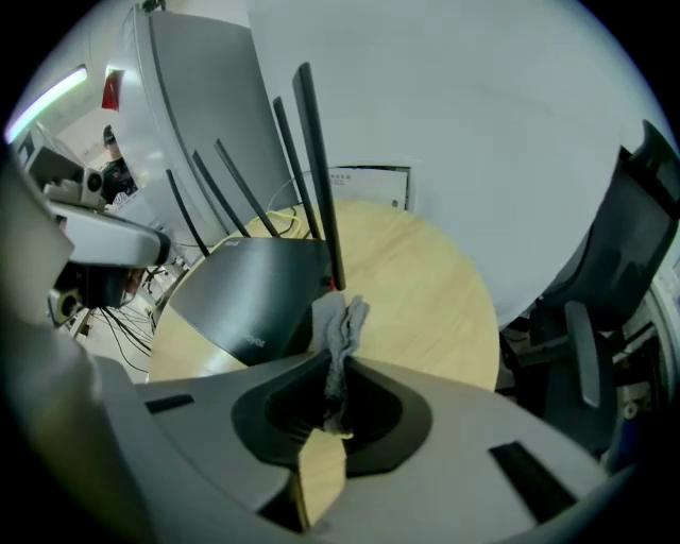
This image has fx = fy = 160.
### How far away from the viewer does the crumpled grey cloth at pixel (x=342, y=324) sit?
~11.4 cm

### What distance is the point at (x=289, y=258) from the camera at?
~20.7 cm

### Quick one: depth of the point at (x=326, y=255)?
~20.0 cm

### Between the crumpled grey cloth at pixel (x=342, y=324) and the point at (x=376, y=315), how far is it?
~8.1 cm

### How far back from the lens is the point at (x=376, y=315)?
~18.3 cm

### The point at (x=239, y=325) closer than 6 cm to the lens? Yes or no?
No

